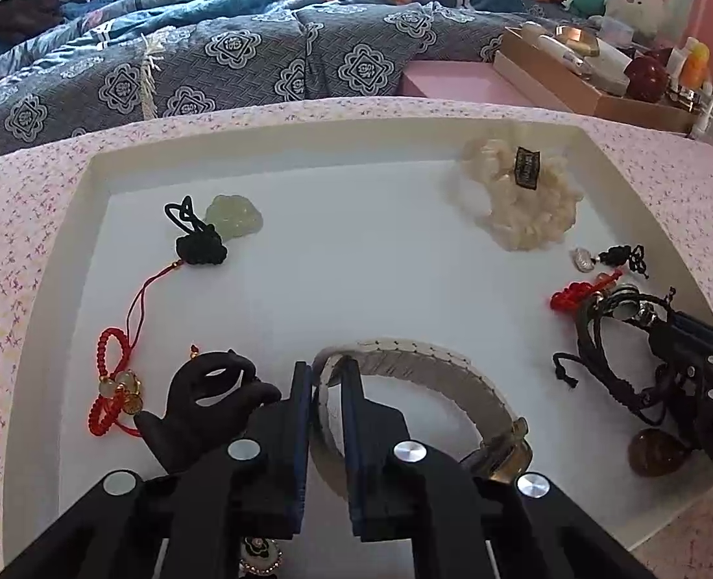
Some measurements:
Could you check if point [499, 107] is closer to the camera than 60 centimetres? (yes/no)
yes
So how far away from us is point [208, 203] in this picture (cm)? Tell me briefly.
The camera sees point [208, 203] at a depth of 21.4 centimetres.
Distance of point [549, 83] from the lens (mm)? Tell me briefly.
The estimated depth of point [549, 83] from the camera is 472 millimetres.
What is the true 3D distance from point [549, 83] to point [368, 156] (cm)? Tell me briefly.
In the real scene, point [549, 83] and point [368, 156] are separated by 41.7 centimetres, point to point.
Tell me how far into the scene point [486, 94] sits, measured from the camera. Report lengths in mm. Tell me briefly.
The z-distance from the camera to point [486, 94] is 513 millimetres.
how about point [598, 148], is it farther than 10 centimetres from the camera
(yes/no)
yes
